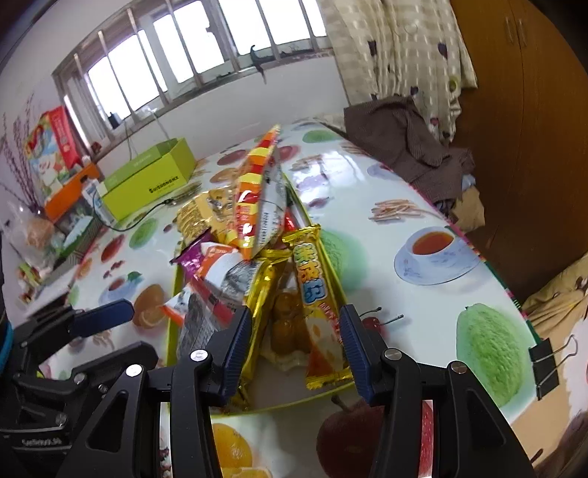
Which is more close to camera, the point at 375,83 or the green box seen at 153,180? The green box seen at 153,180 is closest.
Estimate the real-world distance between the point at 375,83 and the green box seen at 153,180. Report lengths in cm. Roughly 71.6 cm.
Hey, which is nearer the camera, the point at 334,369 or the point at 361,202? It looks like the point at 334,369 is nearer.
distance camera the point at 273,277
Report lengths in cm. Roughly 16.8 cm.
